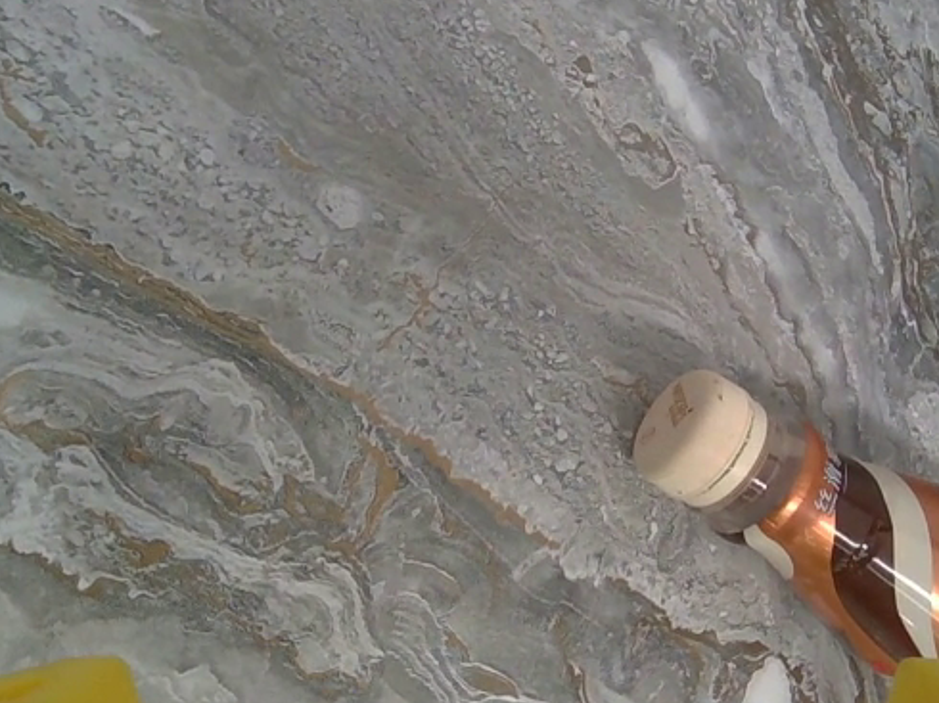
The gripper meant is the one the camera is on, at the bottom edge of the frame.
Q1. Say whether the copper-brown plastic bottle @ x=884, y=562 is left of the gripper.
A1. no

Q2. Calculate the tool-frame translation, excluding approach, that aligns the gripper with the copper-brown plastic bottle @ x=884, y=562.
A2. right 9.2 cm and down 3.8 cm

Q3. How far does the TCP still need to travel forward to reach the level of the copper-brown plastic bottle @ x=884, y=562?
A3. ~8.2 cm

